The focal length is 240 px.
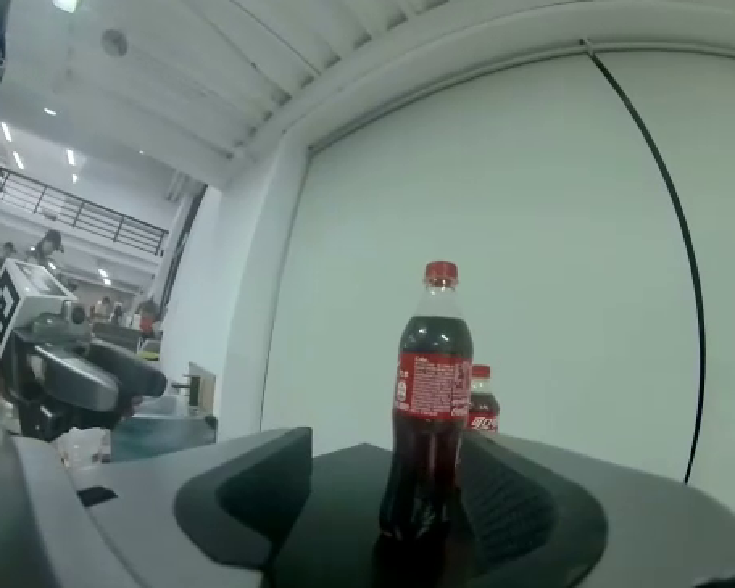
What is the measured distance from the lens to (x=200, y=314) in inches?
61.41

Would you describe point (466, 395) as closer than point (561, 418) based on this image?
Yes

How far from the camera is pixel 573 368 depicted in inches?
18.37

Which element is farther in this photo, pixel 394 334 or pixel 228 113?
pixel 228 113

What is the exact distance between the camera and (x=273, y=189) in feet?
4.539

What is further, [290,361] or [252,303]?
[252,303]

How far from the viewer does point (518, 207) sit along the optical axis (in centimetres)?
65.9

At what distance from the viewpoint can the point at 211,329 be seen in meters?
1.331

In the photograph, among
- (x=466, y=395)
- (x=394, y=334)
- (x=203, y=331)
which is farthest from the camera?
(x=203, y=331)

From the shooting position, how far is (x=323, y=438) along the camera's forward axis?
2.890 ft

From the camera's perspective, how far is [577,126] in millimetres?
574

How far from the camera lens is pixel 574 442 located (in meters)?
0.411

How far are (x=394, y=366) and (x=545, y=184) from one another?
0.767 m

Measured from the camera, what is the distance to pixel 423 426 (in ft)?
0.495

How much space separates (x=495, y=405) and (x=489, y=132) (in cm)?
98.0

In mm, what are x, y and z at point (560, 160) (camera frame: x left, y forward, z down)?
(-606, 599, -444)

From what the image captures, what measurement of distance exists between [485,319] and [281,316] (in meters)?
1.017

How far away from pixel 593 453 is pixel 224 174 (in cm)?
307.8

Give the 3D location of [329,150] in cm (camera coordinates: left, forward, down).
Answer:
(25.2, 146.0, -92.6)

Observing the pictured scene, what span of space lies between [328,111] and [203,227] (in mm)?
1817

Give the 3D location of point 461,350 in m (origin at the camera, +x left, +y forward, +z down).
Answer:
(-0.068, 0.165, 0.040)

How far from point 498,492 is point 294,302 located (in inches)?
48.95

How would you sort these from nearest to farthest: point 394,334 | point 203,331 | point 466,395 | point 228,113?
point 466,395, point 394,334, point 203,331, point 228,113
